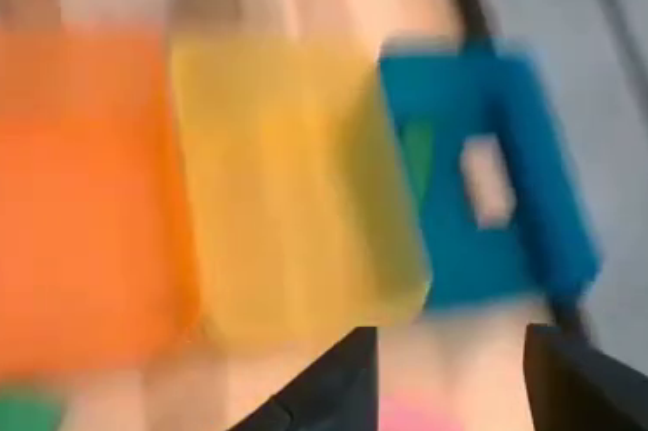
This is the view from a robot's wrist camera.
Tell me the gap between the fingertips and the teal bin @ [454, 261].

31.1 cm

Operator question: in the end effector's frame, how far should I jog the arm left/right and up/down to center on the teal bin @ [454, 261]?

right 3.4 cm and down 8.9 cm

